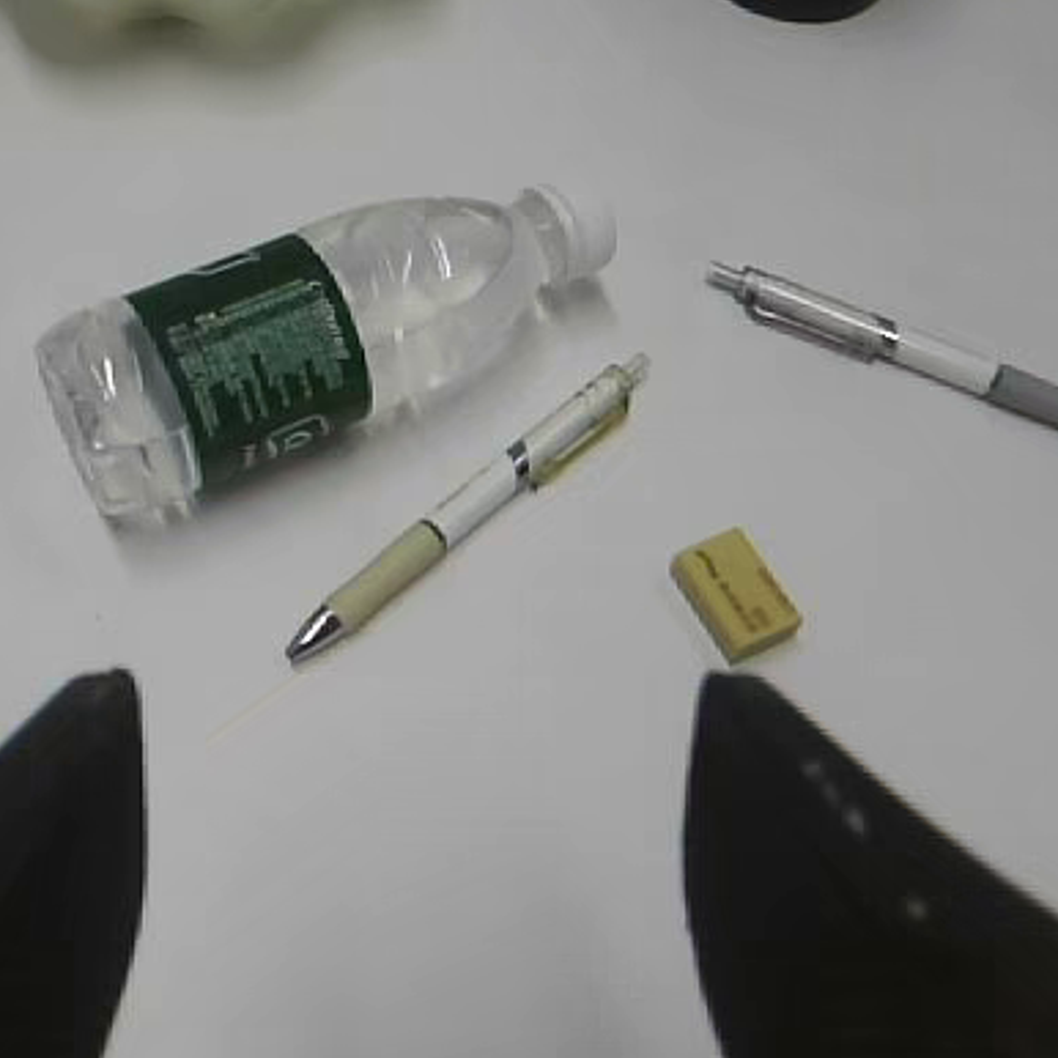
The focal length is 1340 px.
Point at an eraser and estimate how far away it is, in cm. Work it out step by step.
Location: (724, 579)
Endpoints: (701, 542), (769, 645)
Size in pixels = √((769 − 701)² + (645 − 542)²) = 123 px
Physical size ≈ 3.3 cm
Distance from the camera = focal length × physical size / size in pixels = 1340 × 3.3 / 123 = 36.0 cm
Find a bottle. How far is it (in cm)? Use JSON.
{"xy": [190, 382], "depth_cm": 35.7}
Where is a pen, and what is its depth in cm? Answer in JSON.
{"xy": [779, 305], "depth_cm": 43.6}
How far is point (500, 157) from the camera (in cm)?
48.1
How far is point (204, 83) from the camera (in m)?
0.499
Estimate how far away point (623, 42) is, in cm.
51.7
